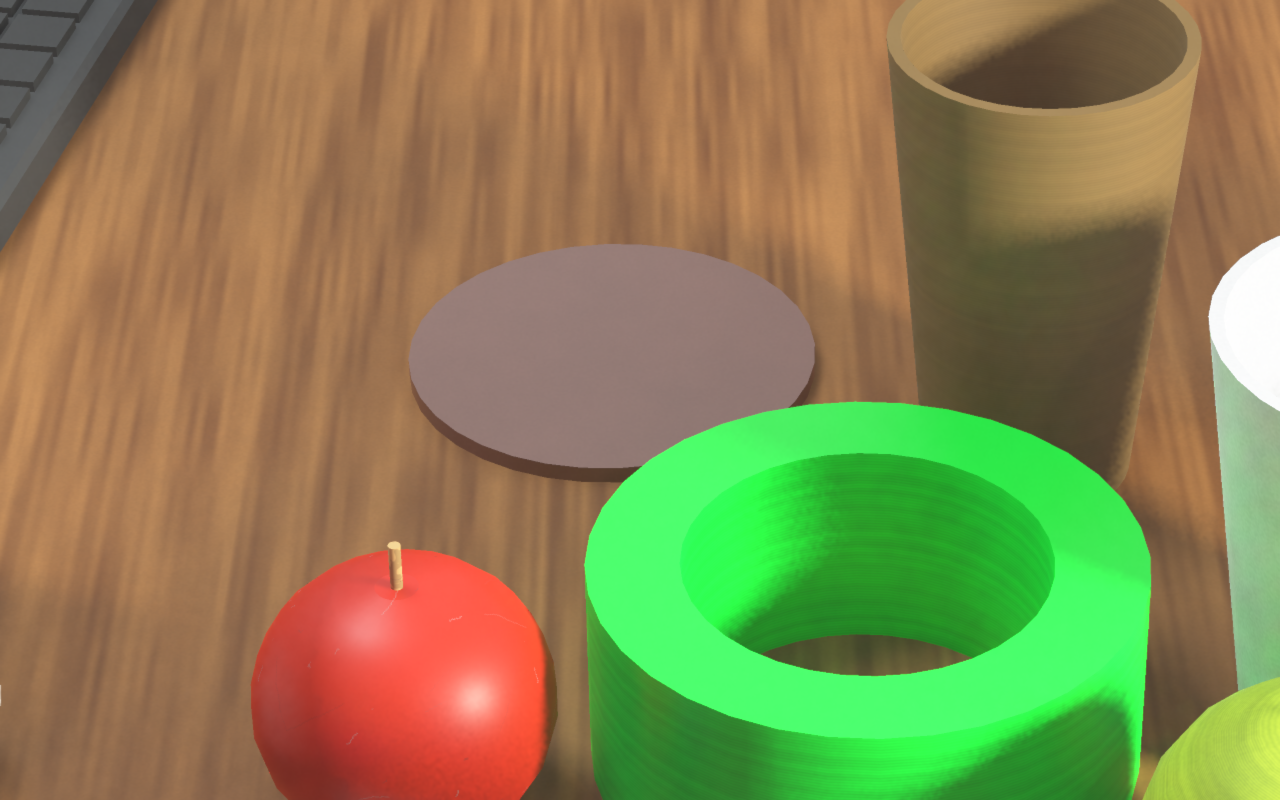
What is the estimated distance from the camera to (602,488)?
2.982 ft

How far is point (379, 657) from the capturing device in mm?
772

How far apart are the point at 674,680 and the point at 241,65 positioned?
0.356 m

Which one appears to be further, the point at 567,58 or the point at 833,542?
the point at 567,58

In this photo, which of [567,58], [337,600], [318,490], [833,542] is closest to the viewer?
[337,600]

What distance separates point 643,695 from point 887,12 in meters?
0.362

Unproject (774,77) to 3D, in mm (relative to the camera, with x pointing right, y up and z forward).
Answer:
(36, 87, 1065)

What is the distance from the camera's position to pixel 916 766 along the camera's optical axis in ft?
2.495

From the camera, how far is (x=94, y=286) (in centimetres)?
98.5

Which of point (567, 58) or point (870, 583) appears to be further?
point (567, 58)

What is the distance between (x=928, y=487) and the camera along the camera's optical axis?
0.836 metres

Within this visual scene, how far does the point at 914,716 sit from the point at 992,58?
0.619 feet

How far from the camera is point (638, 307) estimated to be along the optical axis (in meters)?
0.965

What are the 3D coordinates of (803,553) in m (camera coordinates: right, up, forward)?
(0.035, -0.033, 0.847)

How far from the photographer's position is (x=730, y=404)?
3.048 ft

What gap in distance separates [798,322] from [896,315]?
0.026 meters

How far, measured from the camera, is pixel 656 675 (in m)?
0.773

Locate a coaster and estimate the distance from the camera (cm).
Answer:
[605,357], 94.7 cm
